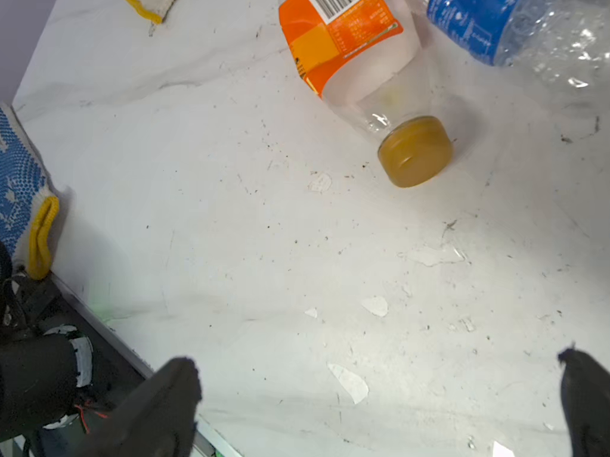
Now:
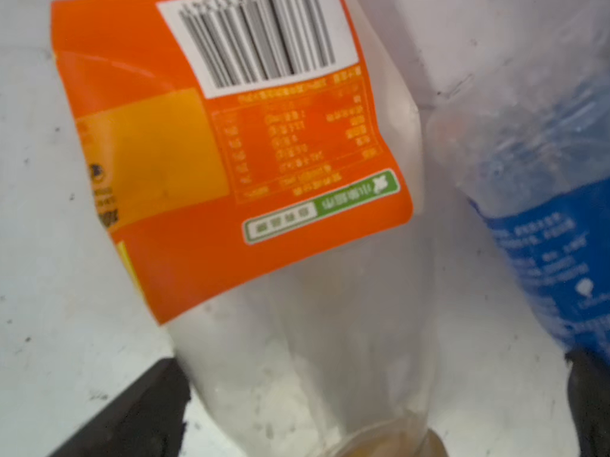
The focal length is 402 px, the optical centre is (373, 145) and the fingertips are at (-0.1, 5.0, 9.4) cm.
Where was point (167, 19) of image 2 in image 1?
out of view
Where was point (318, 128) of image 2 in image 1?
[364, 18]
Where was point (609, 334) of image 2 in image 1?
[473, 30]
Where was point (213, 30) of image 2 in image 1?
out of view
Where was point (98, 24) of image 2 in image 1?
[290, 8]
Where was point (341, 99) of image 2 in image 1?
[372, 6]
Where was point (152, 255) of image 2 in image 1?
[315, 77]
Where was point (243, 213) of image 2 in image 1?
[345, 60]
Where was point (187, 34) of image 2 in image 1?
[315, 1]
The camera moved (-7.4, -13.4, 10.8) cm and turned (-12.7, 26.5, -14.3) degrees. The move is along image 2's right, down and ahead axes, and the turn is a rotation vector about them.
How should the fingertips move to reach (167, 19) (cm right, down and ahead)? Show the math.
Same point in image 1: out of view, so can't triangulate
Depth ≈ 8.5 cm
Right of the camera ≈ -4.3 cm
Down from the camera ≈ -2.5 cm
Offset = (right, down, depth) − fingertips = (-4.3, -2.5, 8.5) − (-0.1, 5.0, 9.4) = (-4.2, -7.5, -0.9) cm
Would closing now pinch that exact spot? no
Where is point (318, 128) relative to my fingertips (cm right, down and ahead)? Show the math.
Same point in image 1: (364, 18)
Lens distortion: small, but non-square pixels can throw off triangulation
Depth ≈ 9.5 cm
Right of the camera = (x − centre x) × depth / focal length = (318 − 373) × 9.5 / 402 = -1.3 cm
Down from the camera = (y − centre y) × depth / focal length = (128 − 145) × 9.5 / 402 = -0.4 cm
Offset = (right, down, depth) − fingertips = (-1.3, -0.4, 9.5) − (-0.1, 5.0, 9.4) = (-1.2, -5.4, 0.1) cm
Would closing now pinch that exact spot? no
